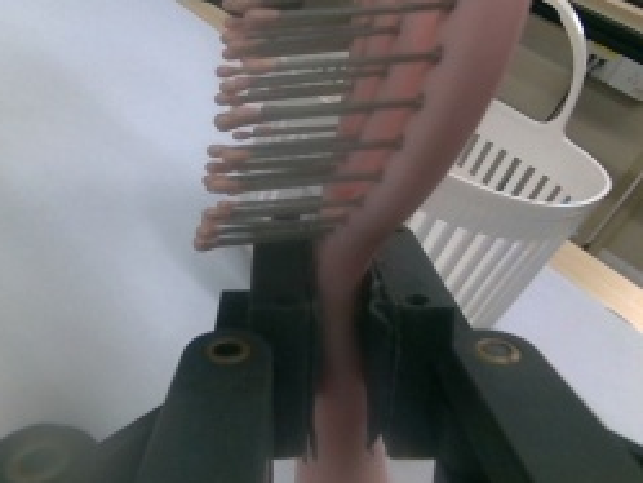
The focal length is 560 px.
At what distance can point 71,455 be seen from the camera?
5.5 cm

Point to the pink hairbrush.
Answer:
(355, 256)

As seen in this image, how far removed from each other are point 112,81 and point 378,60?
362mm

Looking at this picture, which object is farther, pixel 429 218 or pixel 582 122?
pixel 582 122

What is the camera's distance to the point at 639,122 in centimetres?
128.7

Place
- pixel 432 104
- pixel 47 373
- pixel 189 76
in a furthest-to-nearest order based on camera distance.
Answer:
pixel 189 76 → pixel 47 373 → pixel 432 104

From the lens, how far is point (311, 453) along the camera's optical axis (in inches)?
3.45

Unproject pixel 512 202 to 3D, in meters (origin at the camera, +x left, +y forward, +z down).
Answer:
(-0.068, 0.206, -0.014)

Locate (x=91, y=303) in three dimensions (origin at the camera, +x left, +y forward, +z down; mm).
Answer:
(97, 230, 26)

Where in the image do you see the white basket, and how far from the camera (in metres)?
(512, 228), 0.215 metres

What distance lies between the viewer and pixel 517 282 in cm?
24.8

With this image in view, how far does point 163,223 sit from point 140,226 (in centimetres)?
1.3

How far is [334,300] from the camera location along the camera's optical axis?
86mm

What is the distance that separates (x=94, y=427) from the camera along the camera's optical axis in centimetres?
19.0

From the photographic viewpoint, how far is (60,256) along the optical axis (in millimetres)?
244

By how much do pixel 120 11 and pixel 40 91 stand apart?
18.1cm

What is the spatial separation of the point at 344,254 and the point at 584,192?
206 mm

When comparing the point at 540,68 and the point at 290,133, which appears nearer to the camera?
the point at 290,133

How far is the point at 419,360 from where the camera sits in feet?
0.255
